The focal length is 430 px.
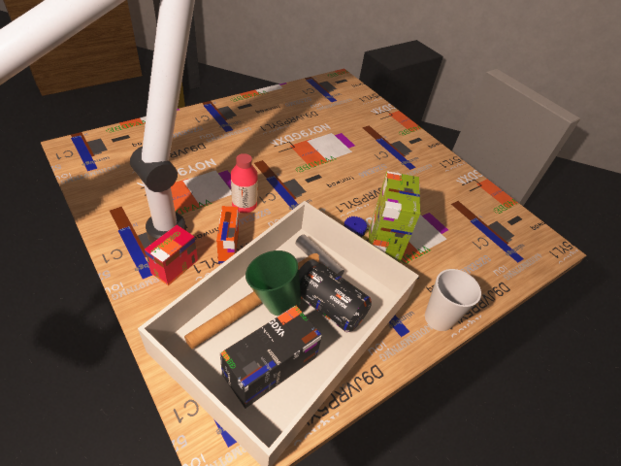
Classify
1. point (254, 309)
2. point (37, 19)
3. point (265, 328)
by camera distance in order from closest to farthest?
1. point (37, 19)
2. point (265, 328)
3. point (254, 309)

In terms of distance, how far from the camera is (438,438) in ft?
5.09

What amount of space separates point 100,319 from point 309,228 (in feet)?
4.06

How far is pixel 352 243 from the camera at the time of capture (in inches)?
31.81

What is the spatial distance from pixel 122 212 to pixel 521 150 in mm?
1858

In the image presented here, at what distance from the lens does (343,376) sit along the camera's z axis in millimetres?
674

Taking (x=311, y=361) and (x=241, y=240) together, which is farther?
(x=241, y=240)

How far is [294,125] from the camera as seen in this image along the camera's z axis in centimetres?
113.7

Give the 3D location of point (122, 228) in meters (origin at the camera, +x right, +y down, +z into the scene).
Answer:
(-0.367, -0.009, 0.845)

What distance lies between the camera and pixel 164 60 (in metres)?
0.60

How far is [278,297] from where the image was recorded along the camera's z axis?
0.67 metres

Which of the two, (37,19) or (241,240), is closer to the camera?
(37,19)

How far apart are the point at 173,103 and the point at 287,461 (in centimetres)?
54.0

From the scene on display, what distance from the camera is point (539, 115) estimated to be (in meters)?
1.92

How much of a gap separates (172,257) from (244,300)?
142mm

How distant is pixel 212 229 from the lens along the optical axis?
2.847 ft

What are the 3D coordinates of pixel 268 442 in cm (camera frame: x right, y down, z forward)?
(-6.0, 29.6, 61.1)

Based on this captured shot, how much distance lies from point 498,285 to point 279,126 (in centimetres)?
65.1

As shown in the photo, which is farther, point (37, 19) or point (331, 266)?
point (331, 266)

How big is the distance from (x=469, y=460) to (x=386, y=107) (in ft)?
4.05

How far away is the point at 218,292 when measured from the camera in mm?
754

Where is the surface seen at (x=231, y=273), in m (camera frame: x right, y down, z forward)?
(-0.138, 0.070, 0.752)

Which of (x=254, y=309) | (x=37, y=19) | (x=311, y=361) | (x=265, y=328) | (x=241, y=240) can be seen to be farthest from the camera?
(x=241, y=240)
